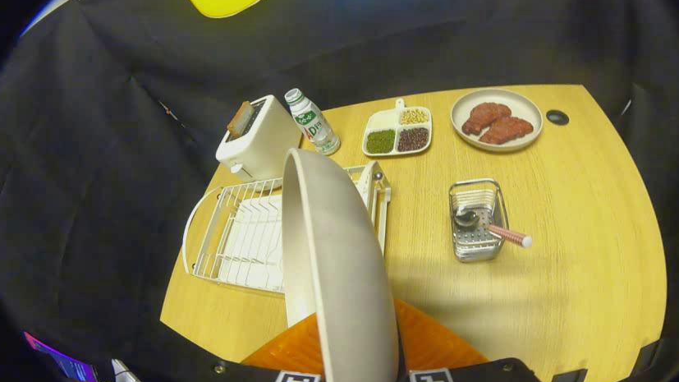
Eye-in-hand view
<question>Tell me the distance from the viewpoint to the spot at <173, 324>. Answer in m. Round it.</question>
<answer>0.52</answer>
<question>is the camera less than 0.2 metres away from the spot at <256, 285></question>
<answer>No.</answer>
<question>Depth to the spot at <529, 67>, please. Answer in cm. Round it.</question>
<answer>55</answer>
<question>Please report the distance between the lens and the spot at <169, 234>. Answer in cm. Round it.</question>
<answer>93</answer>
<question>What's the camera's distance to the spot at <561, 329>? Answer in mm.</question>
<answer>219</answer>
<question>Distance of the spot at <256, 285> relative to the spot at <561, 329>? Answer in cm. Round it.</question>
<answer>53</answer>
